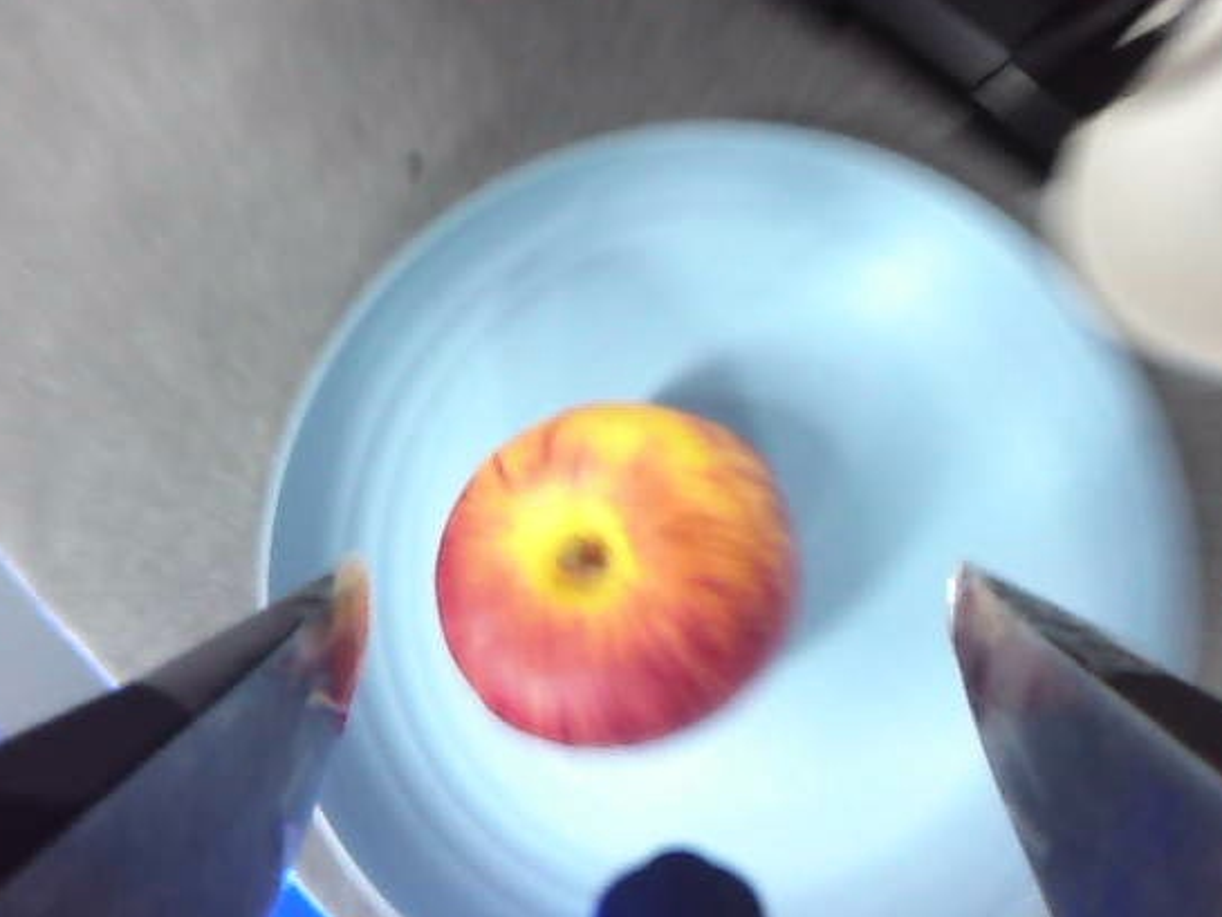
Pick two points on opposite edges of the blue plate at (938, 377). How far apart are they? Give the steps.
Physical span ≈ 21.6 cm
Opposite edges: (265, 530), (1193, 530)
Span in pixels = 1193 − 265 = 928 px
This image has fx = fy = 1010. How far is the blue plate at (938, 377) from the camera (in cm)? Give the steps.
Distance from the camera = focal length × physical span / span in pixels = 1010 × 21.6 / 928 = 23.5 cm
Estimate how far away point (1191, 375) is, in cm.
23.4
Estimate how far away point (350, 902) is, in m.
0.246
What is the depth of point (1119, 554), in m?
0.216
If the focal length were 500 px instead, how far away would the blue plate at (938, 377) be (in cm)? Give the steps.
Distance from the camera = focal length × physical span / span in pixels = 500 × 21.6 / 928 = 11.6 cm
